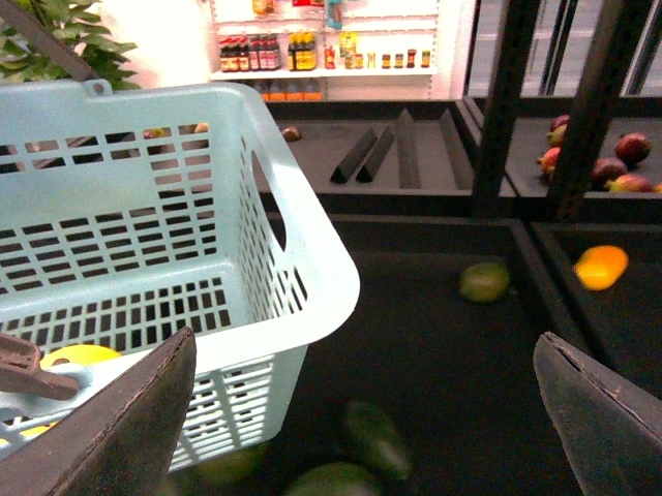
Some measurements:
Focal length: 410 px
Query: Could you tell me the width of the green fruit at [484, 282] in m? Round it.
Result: 0.09
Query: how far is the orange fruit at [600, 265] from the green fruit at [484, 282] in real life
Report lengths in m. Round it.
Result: 0.22
